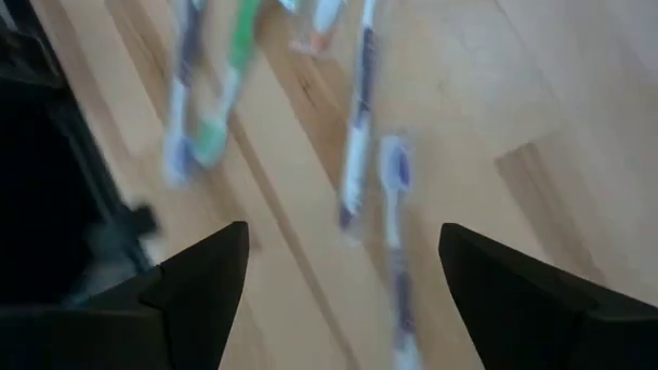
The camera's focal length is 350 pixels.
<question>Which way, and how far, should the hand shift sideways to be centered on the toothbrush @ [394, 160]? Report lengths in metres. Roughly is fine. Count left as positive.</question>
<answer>-0.04</answer>
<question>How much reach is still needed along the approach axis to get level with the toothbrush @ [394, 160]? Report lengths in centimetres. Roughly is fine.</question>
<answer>10</answer>
